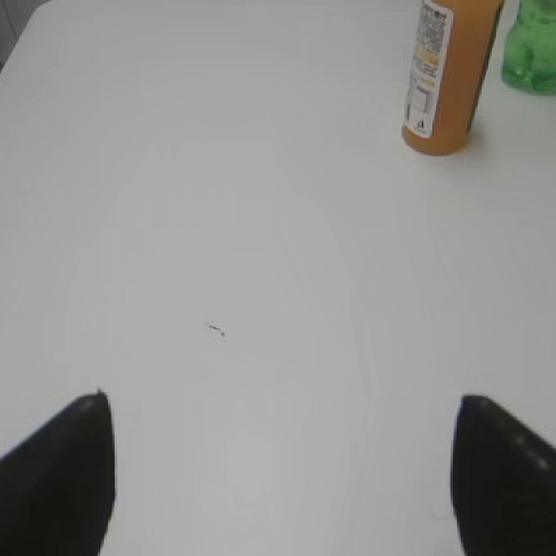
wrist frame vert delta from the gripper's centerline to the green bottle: up by 7 cm
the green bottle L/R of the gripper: right
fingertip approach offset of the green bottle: 39 cm
